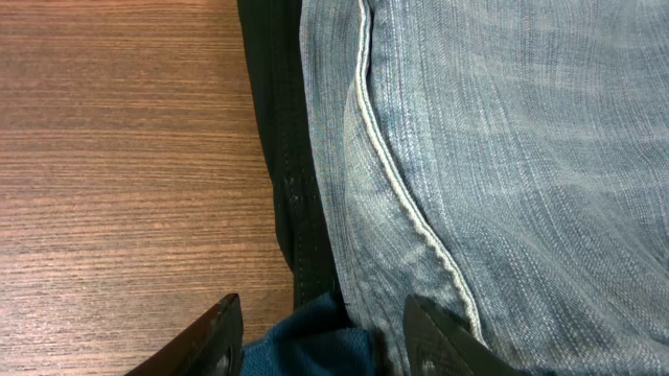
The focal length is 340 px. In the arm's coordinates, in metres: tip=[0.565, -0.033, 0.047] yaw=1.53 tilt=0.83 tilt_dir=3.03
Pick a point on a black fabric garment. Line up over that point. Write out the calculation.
Black fabric garment: pixel (268, 16)
Spot straight below the gripper: (324, 315)
Gap right in the image ~ -0.031 m
Gap up in the image ~ 0.139 m
Image right, in the arm's axes = (cos(yaw), sin(yaw)) = (cos(1.53), sin(1.53)) = (0.041, 0.999)
Image up, in the arm's axes = (-sin(yaw), cos(yaw)) = (-0.999, 0.041)
Move = gap right * image right + gap up * image up = -0.031 * (0.041, 0.999) + 0.139 * (-0.999, 0.041) = (-0.140, -0.025) m
Goal = tip + move = (0.565, -0.033) + (-0.140, -0.025) = (0.425, -0.058) m
Distance to move = sqrt((-0.140)**2 + (-0.025)**2) = 0.142 m
Lined up to begin with (within 0.02 m)? 0.142 >= 0.02, so no
